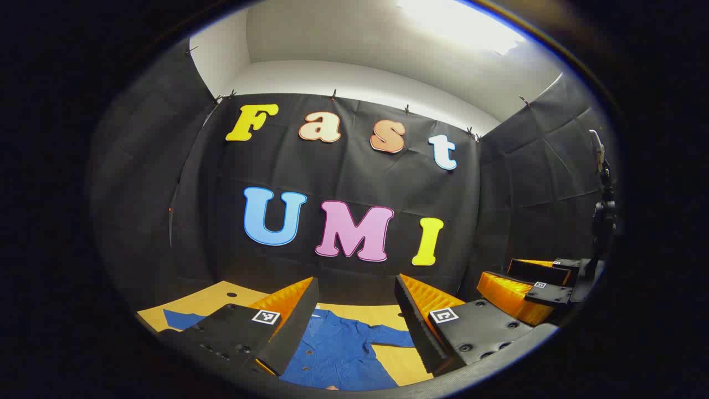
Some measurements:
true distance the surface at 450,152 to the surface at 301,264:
112.5 cm
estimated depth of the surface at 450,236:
90.7 cm
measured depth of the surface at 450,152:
95.2 cm
